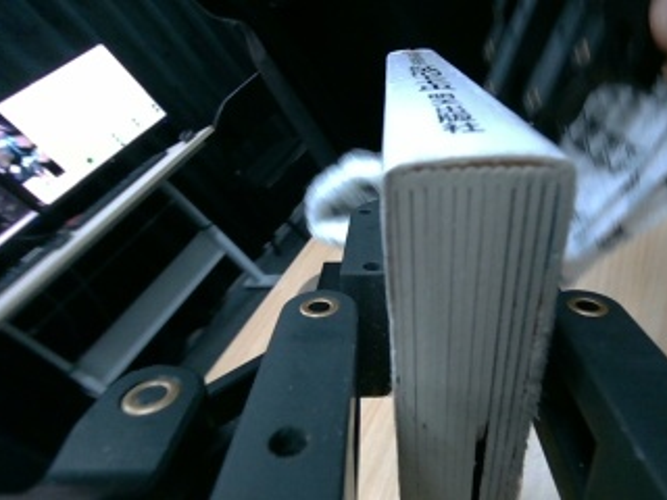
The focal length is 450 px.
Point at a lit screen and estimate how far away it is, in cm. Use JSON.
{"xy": [48, 126], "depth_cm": 160.7}
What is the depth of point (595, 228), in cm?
17.5
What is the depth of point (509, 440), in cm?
7.2
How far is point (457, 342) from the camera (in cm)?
6.3
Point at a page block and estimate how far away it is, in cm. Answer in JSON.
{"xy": [472, 259], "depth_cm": 5.7}
